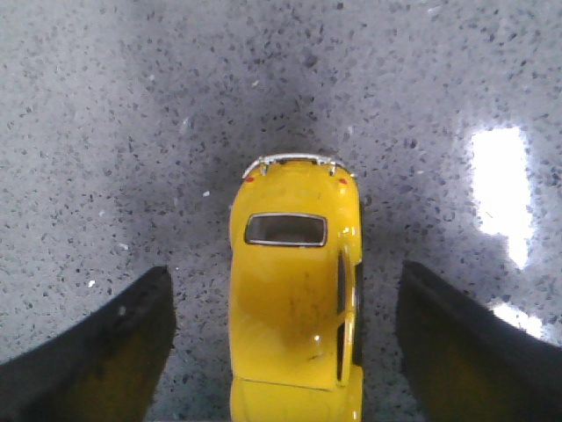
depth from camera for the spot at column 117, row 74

~0.174 metres

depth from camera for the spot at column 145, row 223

~0.178 metres

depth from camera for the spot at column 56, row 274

~0.189 metres

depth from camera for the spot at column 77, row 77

~0.178 metres

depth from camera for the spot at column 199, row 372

~0.179 metres

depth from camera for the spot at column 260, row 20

~0.159 metres

